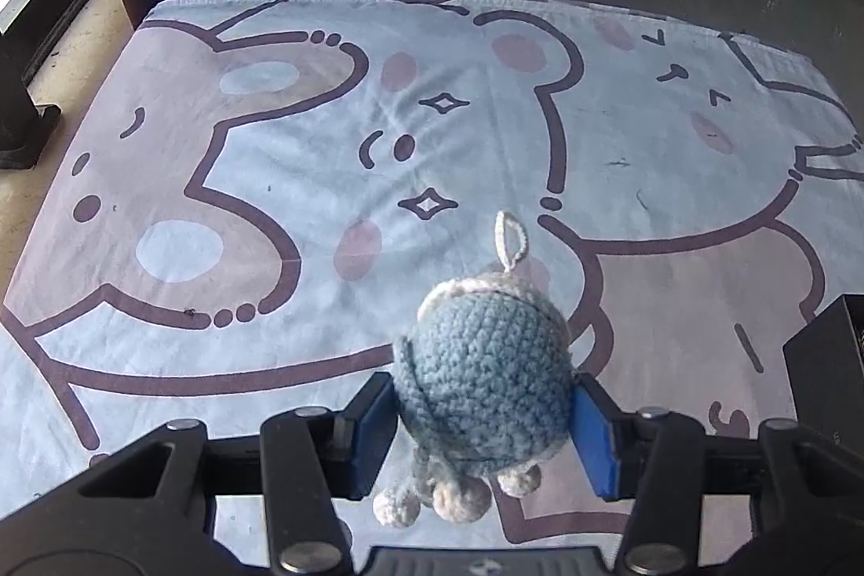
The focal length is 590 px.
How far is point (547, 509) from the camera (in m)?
0.278
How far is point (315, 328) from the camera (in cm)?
32.1
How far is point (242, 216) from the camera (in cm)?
35.9
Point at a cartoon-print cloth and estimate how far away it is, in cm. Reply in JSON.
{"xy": [264, 190], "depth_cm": 37.2}
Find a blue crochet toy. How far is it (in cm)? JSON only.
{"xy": [483, 366], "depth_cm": 13.3}
